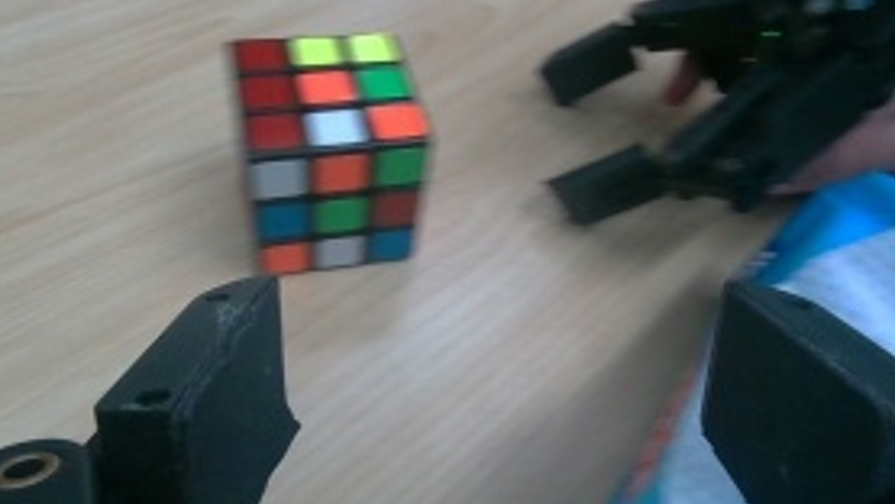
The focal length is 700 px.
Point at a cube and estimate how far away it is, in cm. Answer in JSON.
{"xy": [331, 153], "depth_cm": 20.5}
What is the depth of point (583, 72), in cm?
30.6
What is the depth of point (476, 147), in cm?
29.8
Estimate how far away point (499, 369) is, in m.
0.236
